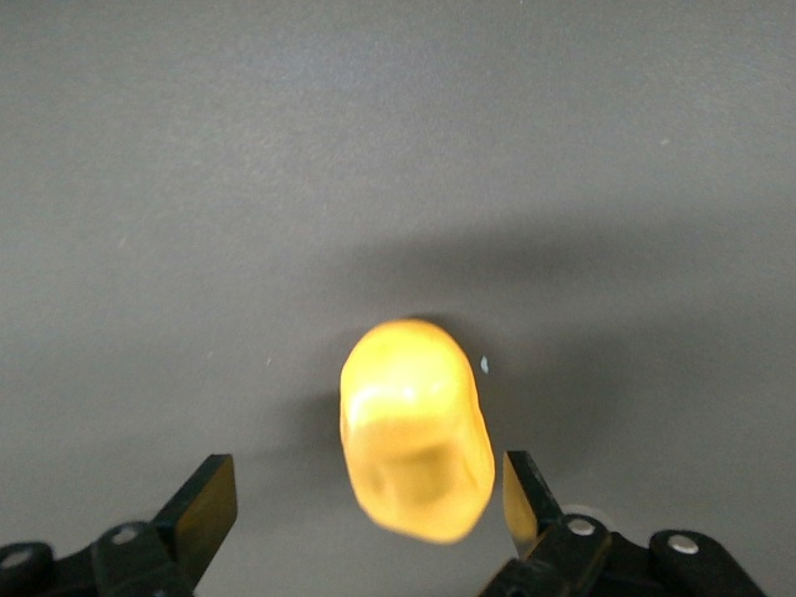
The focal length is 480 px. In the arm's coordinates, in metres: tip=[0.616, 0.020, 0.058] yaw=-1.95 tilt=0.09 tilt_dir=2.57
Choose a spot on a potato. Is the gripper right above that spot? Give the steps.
Potato: pixel (416, 429)
Where the gripper would land: (373, 473)
Offset right in the image: about 0.016 m
Offset up in the image: about 0.017 m
Image right, in the arm's axes = (cos(yaw), sin(yaw)) = (cos(-1.95), sin(-1.95)) = (-0.370, -0.929)
Image up, in the arm's axes = (-sin(yaw), cos(yaw)) = (0.929, -0.370)
Move = offset right * image right + offset up * image up = 0.016 * (-0.370, -0.929) + 0.017 * (0.929, -0.370) = (0.010, -0.021) m
New position = tip + move = (0.616, 0.020) + (0.010, -0.021) = (0.626, -0.001) m
Length of the move = sqrt(0.010^2 + (-0.021)^2) = 0.023 m
Lined up (within 0.02 m)? 0.023 >= 0.02, so no
